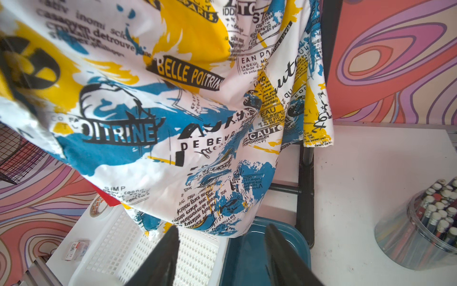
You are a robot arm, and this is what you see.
how far away is the blue tray at pixel (x=245, y=262) from the camera in this shot
Answer in inches. Answer: By my estimate, the blue tray at pixel (x=245, y=262) is 15.2 inches from the camera.
For the fingers to point straight at the blue tray at pixel (x=245, y=262), how much horizontal and vertical travel is needed? Answer in inches. Answer: In its own frame, the gripper should go toward the blue tray at pixel (x=245, y=262) by 2.2 inches right and 12.8 inches down.
